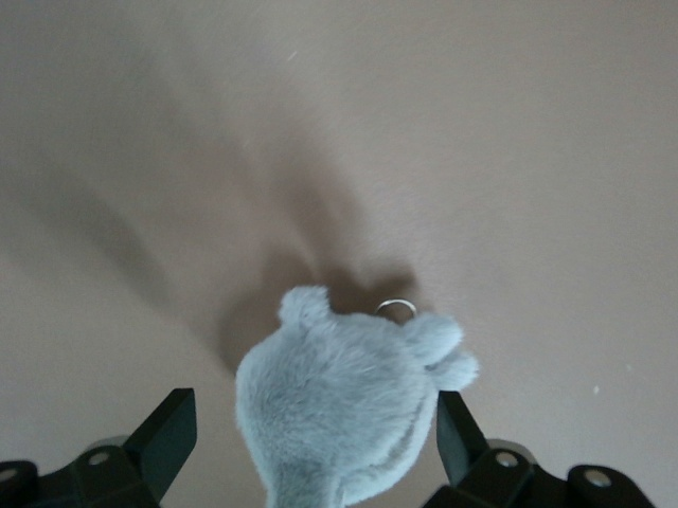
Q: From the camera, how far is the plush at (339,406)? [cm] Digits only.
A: 15.8
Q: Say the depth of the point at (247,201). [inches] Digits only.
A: 7.2
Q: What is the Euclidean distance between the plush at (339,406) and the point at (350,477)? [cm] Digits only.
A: 2.8
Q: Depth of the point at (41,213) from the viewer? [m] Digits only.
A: 0.172
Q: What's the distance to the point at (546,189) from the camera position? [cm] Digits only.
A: 20.3
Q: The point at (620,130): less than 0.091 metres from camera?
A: no
